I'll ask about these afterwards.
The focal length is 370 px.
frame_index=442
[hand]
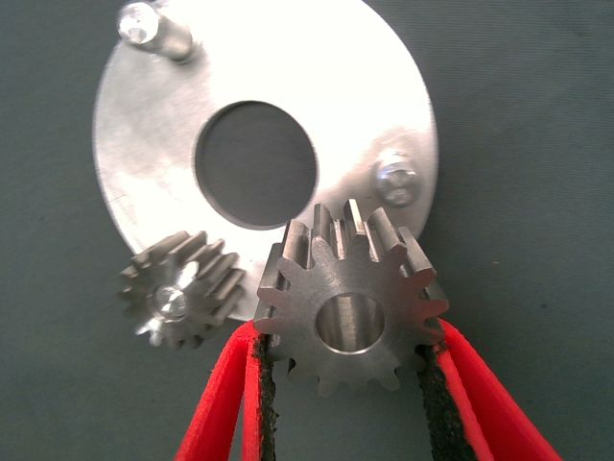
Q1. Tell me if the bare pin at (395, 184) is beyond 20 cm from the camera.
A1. No.

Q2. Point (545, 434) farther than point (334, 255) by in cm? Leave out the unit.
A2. 9.0

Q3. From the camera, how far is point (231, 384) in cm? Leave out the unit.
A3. 7.7

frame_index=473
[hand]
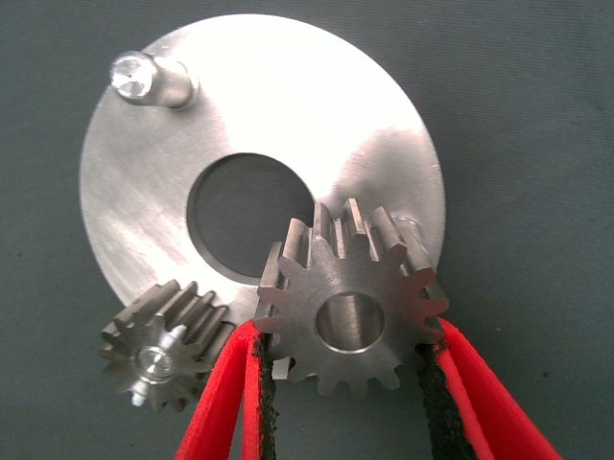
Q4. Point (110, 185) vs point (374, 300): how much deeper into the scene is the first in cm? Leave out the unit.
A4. 6.1

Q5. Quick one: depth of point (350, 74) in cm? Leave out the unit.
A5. 11.6

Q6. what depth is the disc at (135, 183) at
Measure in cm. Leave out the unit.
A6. 13.7

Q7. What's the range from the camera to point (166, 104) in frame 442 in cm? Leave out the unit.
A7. 14.1

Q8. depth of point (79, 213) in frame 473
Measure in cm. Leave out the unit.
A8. 15.1

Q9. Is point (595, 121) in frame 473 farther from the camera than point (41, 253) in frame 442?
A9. No.

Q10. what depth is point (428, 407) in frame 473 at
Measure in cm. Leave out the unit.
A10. 8.3

